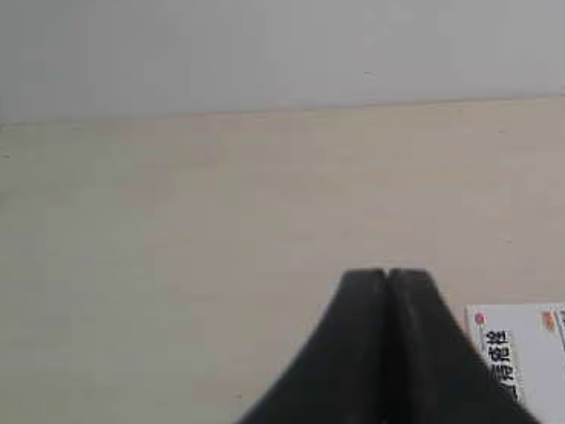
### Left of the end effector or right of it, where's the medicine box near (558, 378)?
Right.

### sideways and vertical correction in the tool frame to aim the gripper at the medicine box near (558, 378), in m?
0.085 metres to the right and 0.183 metres down.

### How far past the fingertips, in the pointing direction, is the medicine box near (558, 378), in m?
0.213 metres.

